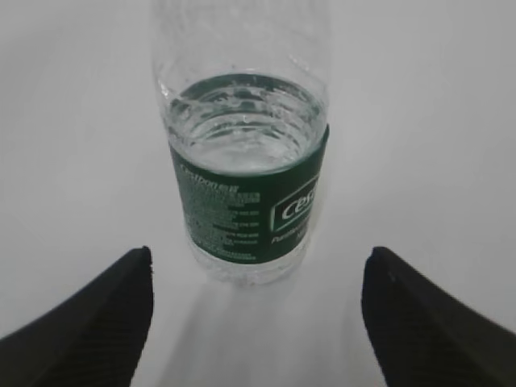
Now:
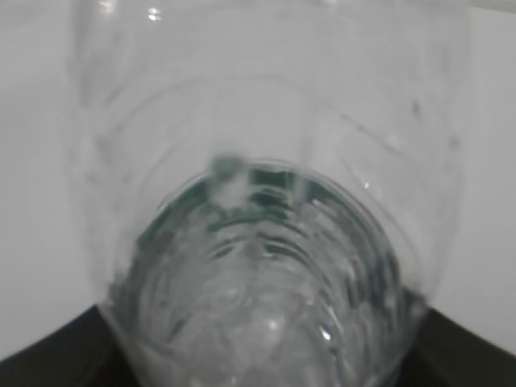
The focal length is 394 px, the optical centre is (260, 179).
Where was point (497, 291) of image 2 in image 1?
[398, 166]
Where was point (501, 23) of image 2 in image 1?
out of view
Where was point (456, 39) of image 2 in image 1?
out of view
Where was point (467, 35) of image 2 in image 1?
out of view
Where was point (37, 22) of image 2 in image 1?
out of view
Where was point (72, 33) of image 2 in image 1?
out of view
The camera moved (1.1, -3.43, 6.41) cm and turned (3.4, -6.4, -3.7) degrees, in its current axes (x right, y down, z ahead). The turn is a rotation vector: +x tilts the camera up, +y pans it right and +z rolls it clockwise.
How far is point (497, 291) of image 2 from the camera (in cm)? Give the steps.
In image 1: (398, 166)
Lens distortion: small
With the camera's turn undone = (398, 166) rotated by (-3.4, 6.4, 3.7) degrees = (450, 200)
Disparity in y = 200 − 291 = -91 px
Pixels from centre = 200 − 179 = 21 px
Depth = (focal length × move down − pixels from centre × move ahead) ÷ disparity = (394 × (-3.43) − 21 × 6.41) ÷ (-91) = (-1351.42 − 134.61) ÷ (-91) = -1486.03 ÷ (-91) = 16.3 cm
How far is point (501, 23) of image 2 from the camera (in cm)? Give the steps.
In image 1: out of view, so can't triangulate
Depth by eye ≈ 34.7 cm
